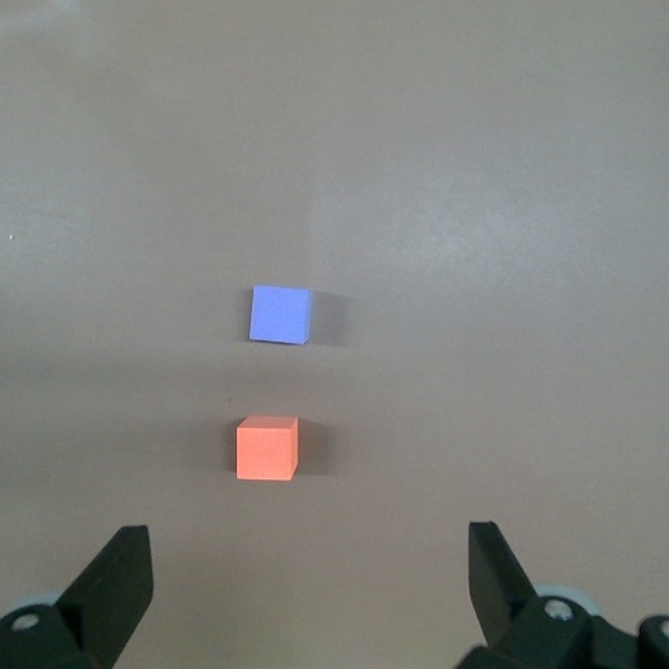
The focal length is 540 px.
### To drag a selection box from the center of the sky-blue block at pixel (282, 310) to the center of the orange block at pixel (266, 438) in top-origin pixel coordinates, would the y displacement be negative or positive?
positive

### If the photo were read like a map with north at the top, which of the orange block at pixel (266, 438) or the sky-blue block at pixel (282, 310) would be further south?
the orange block

